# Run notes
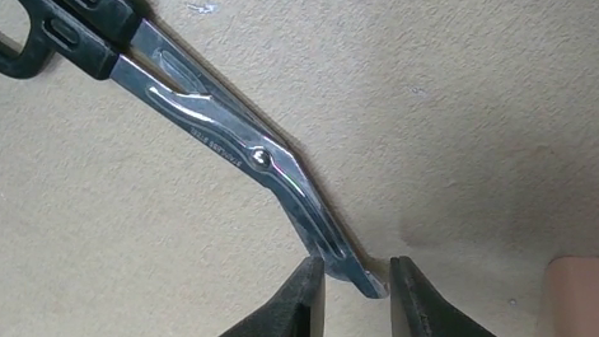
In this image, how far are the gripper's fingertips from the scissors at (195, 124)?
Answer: The gap is 5.7 cm.
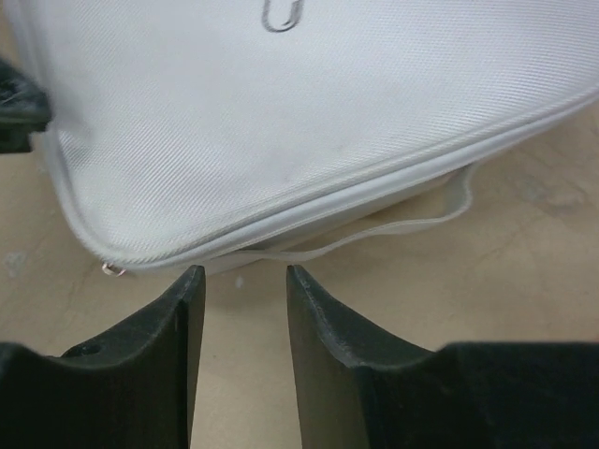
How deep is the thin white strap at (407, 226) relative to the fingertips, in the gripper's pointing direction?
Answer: 7.5 cm.
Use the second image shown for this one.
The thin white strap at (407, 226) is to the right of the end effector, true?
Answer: yes
